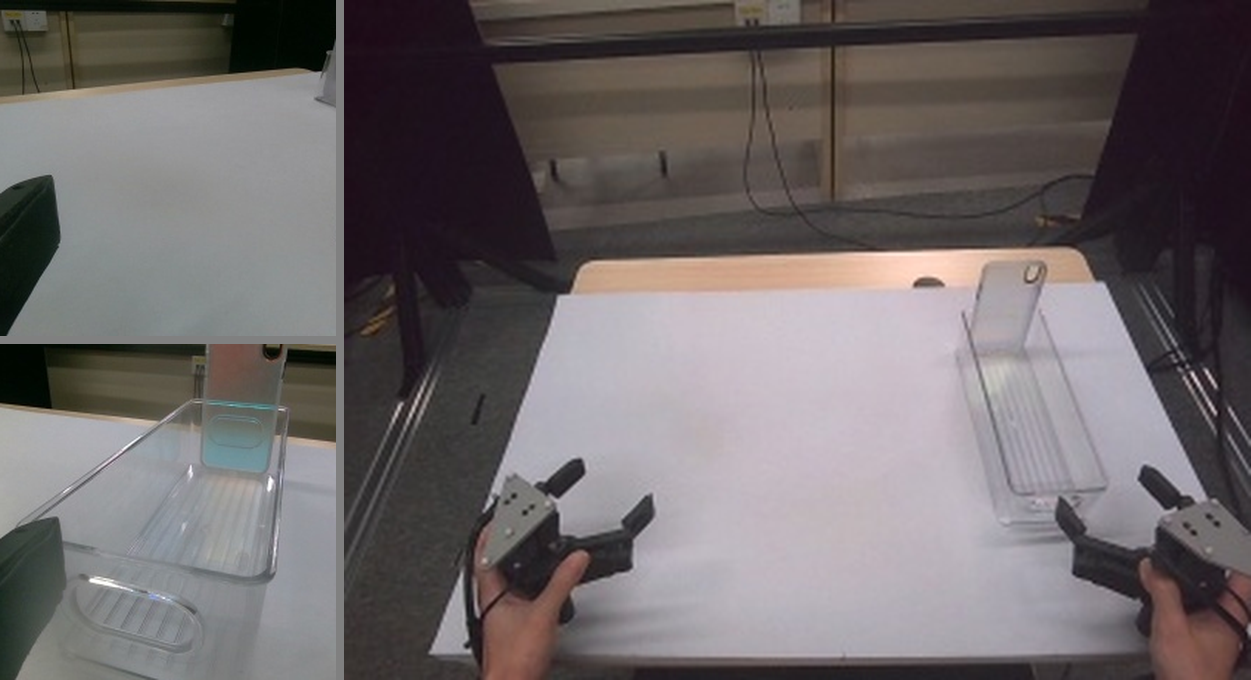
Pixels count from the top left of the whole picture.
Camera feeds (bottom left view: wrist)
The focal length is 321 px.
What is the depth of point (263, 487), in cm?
31.4
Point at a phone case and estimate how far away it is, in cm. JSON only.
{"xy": [242, 398], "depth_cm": 31.2}
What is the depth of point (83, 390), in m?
1.641
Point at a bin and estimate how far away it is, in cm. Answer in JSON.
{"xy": [186, 530], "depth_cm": 25.4}
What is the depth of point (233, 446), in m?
0.335
